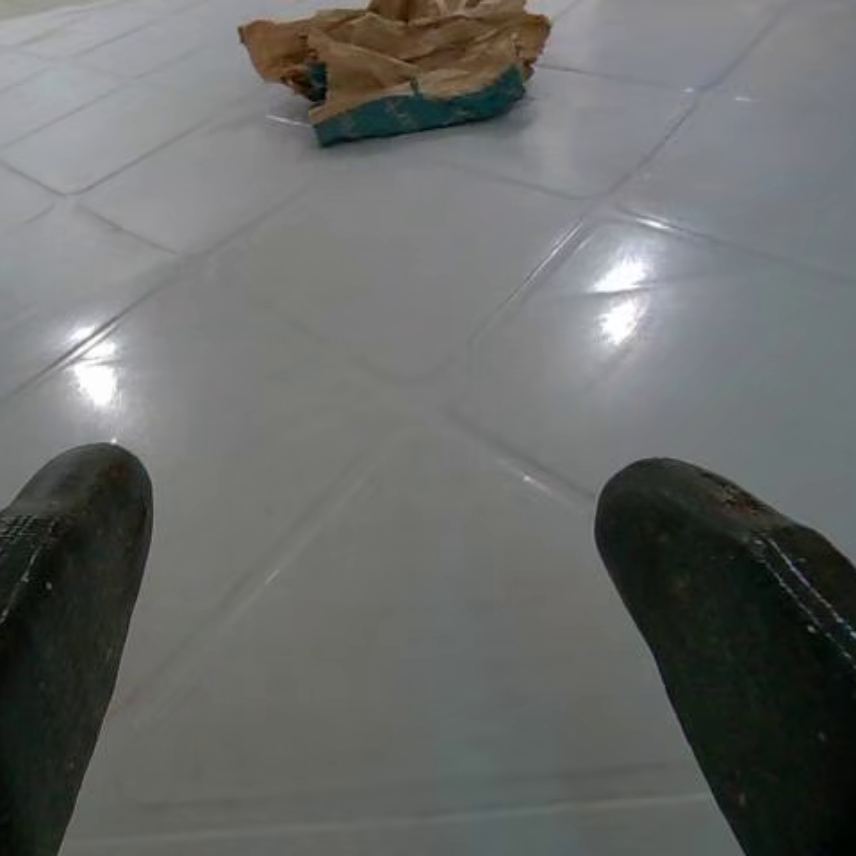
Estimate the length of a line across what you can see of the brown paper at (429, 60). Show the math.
Physical size ≈ 12.7 cm
Opposite edges: (282, 83), (546, 42)
Size in pixels = √((546 - 282)² + (83 - 42)²) = 267 px
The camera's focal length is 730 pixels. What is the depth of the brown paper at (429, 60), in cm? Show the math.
Distance = focal length × physical size / size in pixels = 730 × 12.7 / 267 = 34.7 cm
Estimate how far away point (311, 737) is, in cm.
12.3
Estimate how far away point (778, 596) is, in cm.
6.8
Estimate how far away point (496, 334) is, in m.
0.200
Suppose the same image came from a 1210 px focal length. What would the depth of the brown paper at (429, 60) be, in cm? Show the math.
Distance = focal length × physical size / size in pixels = 1210 × 12.7 / 267 = 57.6 cm
